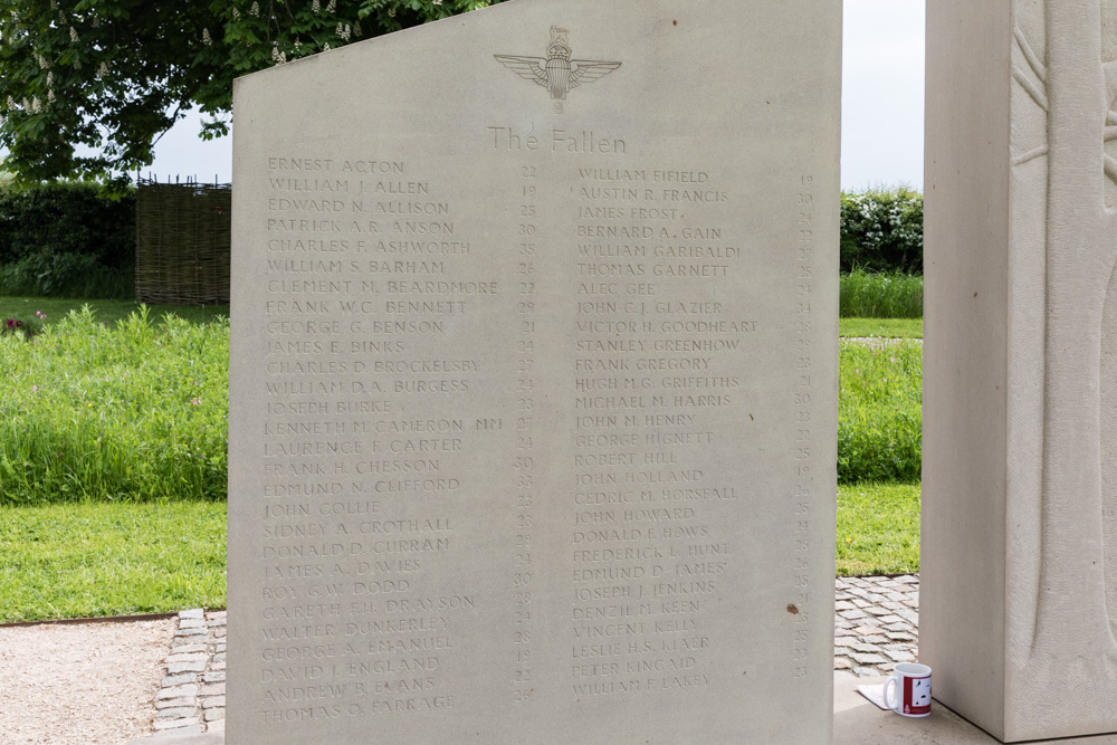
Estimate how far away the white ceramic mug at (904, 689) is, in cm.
402.7
